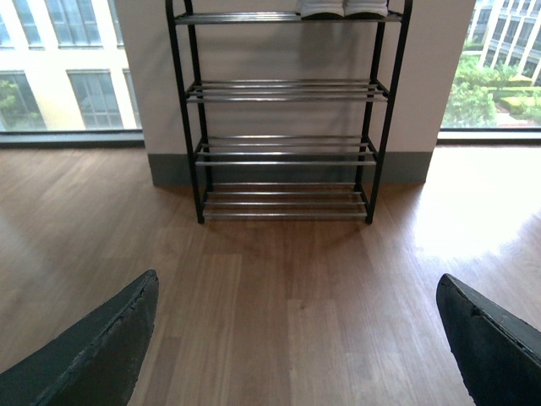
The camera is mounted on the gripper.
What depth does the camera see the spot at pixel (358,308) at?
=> That's 71.4 centimetres.
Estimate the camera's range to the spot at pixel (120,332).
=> Approximately 7.6 centimetres.
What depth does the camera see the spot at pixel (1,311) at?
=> It's about 71.5 centimetres away.
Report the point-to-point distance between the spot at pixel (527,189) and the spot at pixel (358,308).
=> ~84.2 centimetres
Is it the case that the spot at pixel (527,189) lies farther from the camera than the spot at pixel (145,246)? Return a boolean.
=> true
